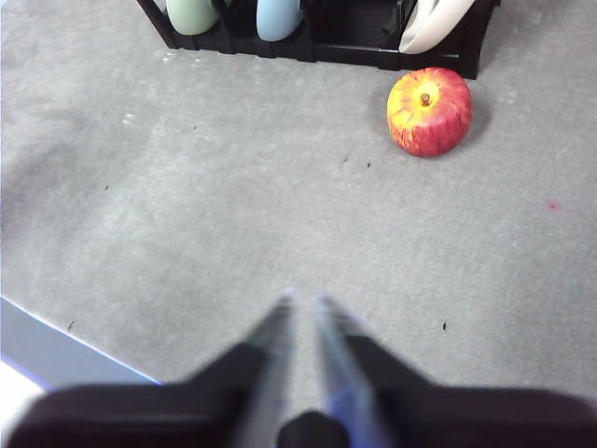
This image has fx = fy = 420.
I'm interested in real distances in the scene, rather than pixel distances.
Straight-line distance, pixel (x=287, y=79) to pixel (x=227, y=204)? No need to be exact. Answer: 169 mm.
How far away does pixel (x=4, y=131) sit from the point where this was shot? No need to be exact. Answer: 590 mm.
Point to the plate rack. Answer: (x=374, y=37)
